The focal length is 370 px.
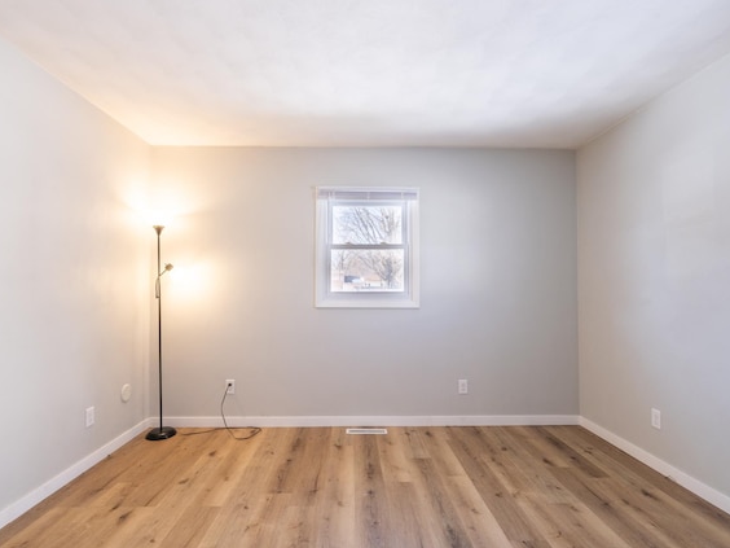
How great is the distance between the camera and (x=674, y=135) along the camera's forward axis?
2.40 meters

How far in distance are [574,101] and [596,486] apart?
2478 millimetres

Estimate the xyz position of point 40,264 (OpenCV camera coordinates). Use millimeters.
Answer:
(-1855, -50, 2095)

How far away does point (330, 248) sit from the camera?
3.36 m

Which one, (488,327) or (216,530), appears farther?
(488,327)

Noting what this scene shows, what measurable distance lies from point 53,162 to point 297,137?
1.65 metres

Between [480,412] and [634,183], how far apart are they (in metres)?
2.17

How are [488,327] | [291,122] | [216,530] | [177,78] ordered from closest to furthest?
1. [216,530]
2. [177,78]
3. [291,122]
4. [488,327]

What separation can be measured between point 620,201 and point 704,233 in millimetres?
747

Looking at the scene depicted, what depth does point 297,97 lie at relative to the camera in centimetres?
246

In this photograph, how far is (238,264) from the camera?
10.7ft

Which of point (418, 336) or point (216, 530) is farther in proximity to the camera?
point (418, 336)

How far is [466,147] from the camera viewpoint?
3371mm

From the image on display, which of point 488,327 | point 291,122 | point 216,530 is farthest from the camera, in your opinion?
point 488,327

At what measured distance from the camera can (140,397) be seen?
3.10 m

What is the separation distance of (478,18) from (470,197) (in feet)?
5.76

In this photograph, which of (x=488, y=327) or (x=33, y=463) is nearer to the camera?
(x=33, y=463)

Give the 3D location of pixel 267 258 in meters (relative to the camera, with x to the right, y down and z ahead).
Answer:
(-0.87, -0.14, 3.28)

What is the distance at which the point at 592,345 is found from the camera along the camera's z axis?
3.18 metres

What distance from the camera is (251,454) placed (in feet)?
8.81

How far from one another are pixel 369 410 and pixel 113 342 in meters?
2.11

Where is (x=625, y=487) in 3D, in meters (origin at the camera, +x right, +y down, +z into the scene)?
(1.58, 1.30, 2.26)

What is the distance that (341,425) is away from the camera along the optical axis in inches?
126
